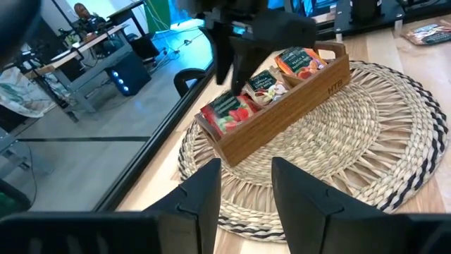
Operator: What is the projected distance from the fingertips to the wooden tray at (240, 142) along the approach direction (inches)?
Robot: 7.6 inches
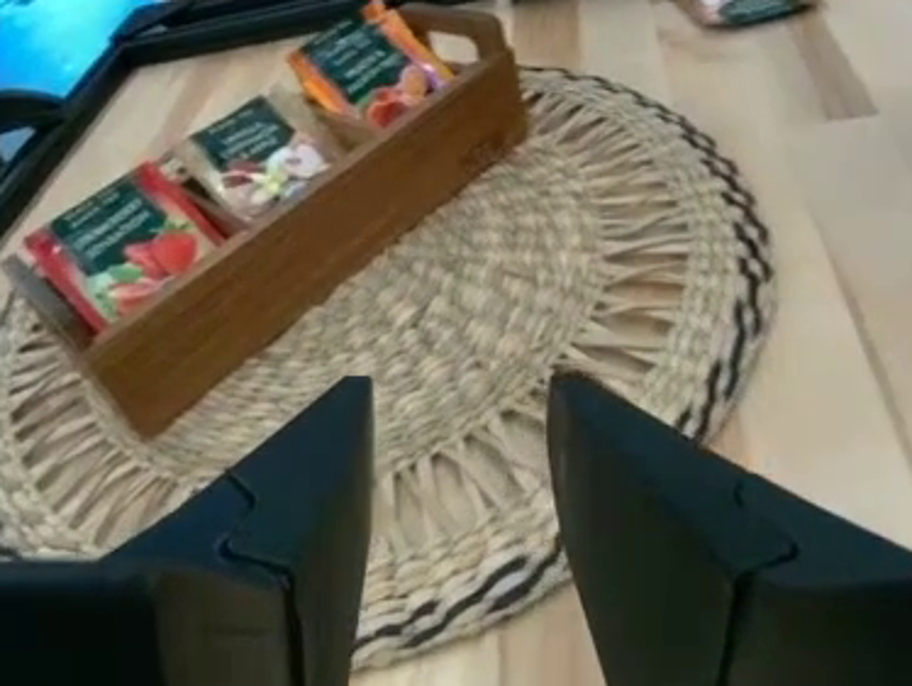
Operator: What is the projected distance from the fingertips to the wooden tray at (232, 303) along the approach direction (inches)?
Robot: 8.0 inches
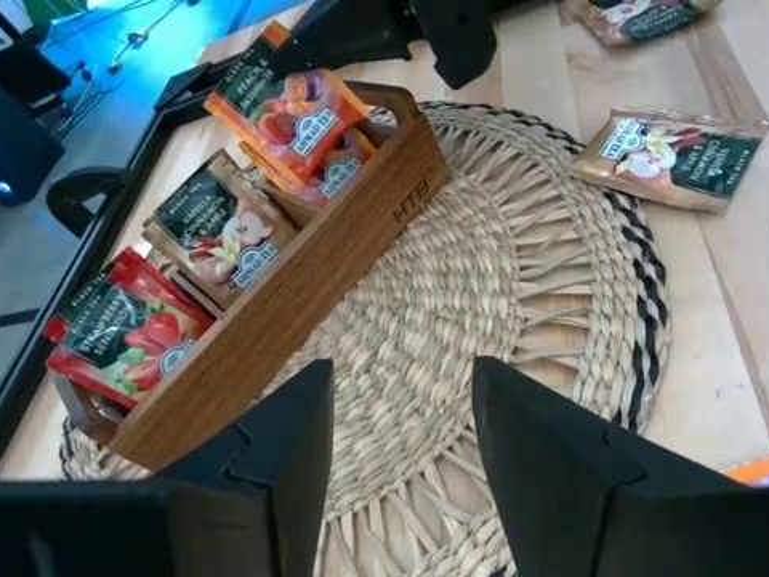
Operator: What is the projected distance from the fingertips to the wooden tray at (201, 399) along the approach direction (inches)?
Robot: 5.3 inches
